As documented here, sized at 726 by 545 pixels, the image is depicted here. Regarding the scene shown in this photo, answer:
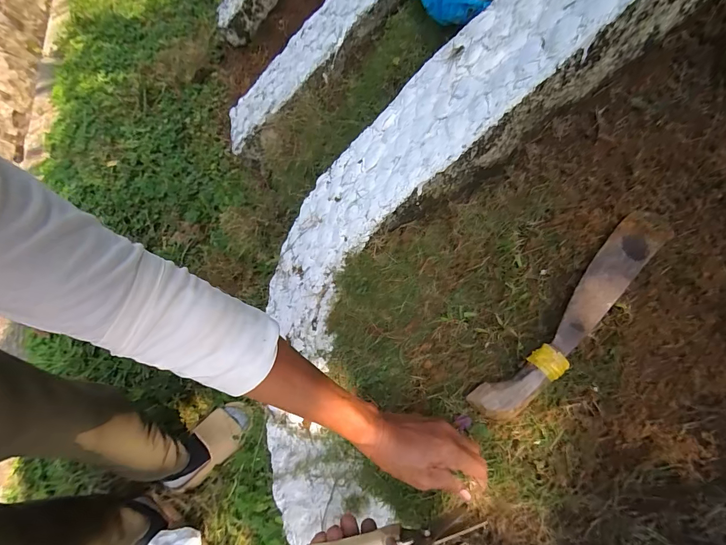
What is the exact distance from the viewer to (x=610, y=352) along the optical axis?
428mm

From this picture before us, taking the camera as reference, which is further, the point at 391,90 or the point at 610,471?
the point at 391,90

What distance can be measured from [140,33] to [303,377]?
2.421 meters

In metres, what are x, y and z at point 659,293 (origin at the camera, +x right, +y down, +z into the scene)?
(0.354, 0.025, 0.437)

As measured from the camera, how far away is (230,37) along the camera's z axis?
4.179 ft

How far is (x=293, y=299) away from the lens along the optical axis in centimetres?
59.5

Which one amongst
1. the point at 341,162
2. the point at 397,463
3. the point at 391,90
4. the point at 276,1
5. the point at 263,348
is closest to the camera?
the point at 263,348

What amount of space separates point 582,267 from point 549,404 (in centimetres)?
17.5

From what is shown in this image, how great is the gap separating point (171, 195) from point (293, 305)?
0.955 meters

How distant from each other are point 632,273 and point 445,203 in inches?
9.96

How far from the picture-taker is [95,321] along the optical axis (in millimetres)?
231

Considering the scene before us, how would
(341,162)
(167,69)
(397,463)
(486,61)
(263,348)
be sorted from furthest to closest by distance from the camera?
(167,69)
(341,162)
(486,61)
(397,463)
(263,348)

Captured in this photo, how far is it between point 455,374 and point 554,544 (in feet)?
0.600

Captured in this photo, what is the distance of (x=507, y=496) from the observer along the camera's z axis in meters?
0.381

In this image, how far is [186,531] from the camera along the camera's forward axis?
0.774 m

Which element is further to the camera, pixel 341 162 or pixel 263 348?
pixel 341 162

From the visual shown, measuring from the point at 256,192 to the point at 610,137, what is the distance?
798 millimetres

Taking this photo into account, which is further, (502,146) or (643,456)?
(502,146)

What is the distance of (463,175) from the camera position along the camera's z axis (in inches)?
20.71

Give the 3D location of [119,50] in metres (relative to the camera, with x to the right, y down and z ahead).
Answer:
(-1.267, -1.158, 1.908)

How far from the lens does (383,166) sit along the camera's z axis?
551 millimetres

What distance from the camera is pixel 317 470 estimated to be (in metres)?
0.472

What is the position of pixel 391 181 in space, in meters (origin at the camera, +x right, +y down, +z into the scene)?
(0.042, -0.133, 0.538)
